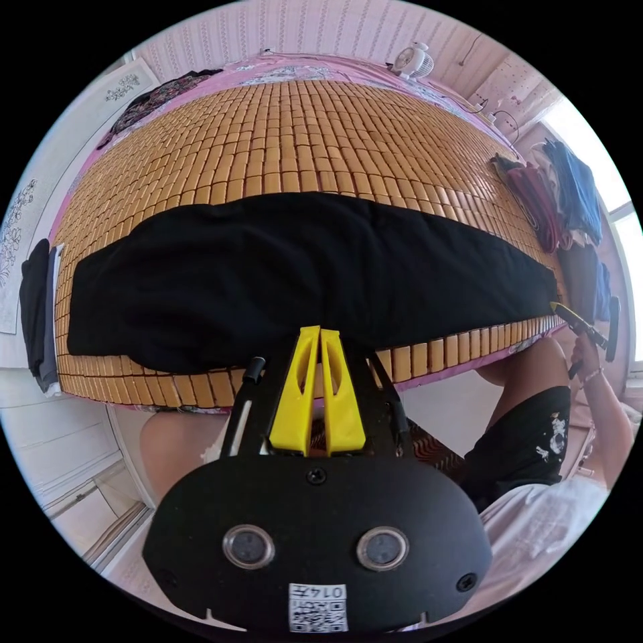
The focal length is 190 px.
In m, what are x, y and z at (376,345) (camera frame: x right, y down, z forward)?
(0.054, 0.018, 0.186)

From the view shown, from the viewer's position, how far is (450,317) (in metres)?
0.197

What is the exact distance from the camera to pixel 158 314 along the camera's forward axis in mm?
159

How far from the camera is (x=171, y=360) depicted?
160mm

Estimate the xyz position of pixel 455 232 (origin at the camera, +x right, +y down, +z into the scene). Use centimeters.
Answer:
(19.4, -14.0, 21.5)

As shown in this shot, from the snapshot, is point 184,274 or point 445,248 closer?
point 184,274

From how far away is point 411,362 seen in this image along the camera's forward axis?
0.639ft

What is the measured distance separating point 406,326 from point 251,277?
0.168 meters

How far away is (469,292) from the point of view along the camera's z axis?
0.203m

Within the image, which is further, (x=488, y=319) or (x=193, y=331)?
(x=488, y=319)

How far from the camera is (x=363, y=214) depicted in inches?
7.77

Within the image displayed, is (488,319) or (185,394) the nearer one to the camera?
(185,394)

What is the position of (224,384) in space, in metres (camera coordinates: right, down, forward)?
(-0.102, 0.059, 0.174)

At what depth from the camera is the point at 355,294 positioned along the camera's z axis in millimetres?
186

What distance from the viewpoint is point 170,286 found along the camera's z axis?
0.528 ft

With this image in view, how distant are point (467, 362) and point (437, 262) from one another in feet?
0.456

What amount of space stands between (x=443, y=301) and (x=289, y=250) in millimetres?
186

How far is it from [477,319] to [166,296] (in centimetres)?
38.1

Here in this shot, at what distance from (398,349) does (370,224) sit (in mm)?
146

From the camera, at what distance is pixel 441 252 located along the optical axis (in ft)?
0.671

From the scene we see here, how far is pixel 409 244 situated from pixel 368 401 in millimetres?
200
